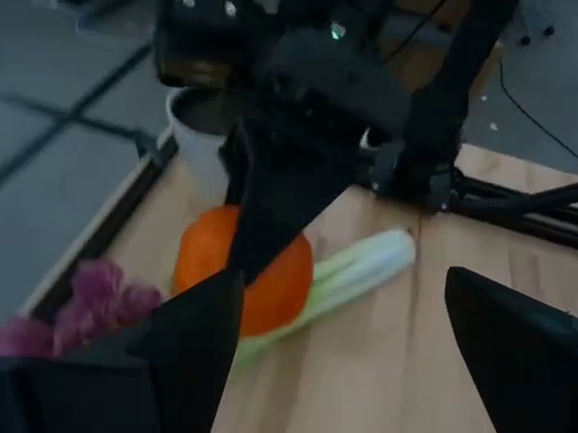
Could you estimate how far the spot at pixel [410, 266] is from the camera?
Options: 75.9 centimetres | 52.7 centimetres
52.7 centimetres
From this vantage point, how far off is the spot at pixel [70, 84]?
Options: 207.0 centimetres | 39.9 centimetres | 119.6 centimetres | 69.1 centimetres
207.0 centimetres
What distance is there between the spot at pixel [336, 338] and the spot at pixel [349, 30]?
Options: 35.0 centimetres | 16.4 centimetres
35.0 centimetres
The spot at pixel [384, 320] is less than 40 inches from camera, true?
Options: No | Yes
Yes
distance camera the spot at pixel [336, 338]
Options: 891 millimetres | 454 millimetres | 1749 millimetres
454 millimetres
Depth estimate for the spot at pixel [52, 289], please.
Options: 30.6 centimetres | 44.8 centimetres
44.8 centimetres
